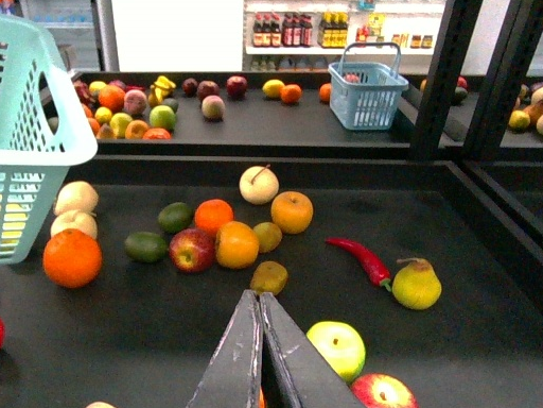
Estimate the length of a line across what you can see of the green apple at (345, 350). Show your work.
True size ≈ 8.1 cm
Edges: (321, 322), (362, 370)
Apparent size = √((362 - 321)² + (370 - 322)²) = 63 px
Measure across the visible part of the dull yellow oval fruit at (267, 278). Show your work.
True size ≈ 5.5 cm
Edges: (255, 272), (284, 286)
Apparent size = √((284 - 255)² + (286 - 272)²) = 32 px
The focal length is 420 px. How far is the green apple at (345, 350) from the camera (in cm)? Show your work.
Distance = focal length · true size / apparent size = 420 · 8.1 / 63 = 54.0 cm
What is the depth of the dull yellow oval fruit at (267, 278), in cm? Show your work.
Distance = focal length · true size / apparent size = 420 · 5.5 / 32 = 72.2 cm
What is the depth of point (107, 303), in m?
0.71
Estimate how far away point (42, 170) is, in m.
0.37
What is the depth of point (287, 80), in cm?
203.4
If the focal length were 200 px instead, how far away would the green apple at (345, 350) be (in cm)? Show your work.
Distance = focal length · true size / apparent size = 200 · 8.1 / 63 = 25.7 cm
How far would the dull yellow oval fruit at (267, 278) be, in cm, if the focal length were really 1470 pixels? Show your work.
Distance = focal length · true size / apparent size = 1470 · 5.5 / 32 = 252.7 cm
